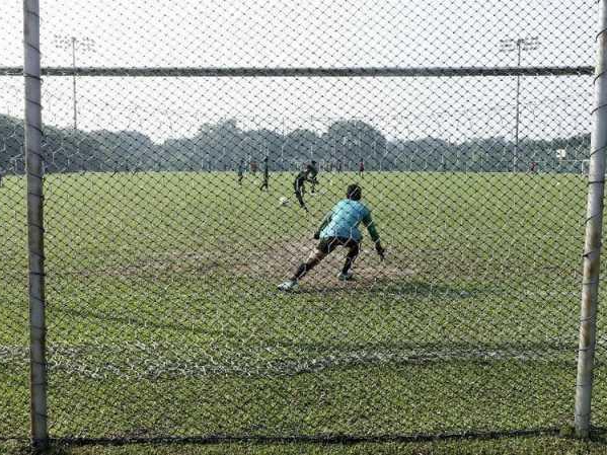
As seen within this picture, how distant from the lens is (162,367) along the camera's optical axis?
523cm

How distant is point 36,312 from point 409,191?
830 inches

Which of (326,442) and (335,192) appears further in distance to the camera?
(335,192)

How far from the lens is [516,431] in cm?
396

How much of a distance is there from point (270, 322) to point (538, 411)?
3229 millimetres

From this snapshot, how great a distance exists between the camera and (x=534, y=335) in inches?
243

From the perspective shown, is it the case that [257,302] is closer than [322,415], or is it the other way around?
[322,415]

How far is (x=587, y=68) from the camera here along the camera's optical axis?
3922 mm

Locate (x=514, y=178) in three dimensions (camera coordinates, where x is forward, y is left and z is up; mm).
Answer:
(6933, -2367, 546)

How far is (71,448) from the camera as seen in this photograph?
3.80 metres

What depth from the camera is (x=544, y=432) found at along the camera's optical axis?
3.92 metres

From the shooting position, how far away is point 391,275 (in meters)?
9.58

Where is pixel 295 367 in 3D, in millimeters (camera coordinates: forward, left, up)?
(5237, 68, -1178)

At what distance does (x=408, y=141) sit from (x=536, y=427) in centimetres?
221

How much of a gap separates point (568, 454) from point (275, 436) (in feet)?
5.84

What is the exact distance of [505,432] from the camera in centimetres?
396

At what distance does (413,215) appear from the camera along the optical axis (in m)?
18.2

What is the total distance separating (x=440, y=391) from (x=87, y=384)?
2717mm

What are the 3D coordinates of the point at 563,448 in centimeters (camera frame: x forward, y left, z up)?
(373, -158, -134)

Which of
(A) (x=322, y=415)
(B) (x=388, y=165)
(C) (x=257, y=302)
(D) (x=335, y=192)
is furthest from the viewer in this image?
(D) (x=335, y=192)

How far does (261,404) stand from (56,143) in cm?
298

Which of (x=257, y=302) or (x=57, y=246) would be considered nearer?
(x=257, y=302)

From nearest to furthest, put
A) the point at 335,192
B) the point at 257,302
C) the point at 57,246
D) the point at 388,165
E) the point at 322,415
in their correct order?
the point at 322,415 < the point at 388,165 < the point at 257,302 < the point at 335,192 < the point at 57,246
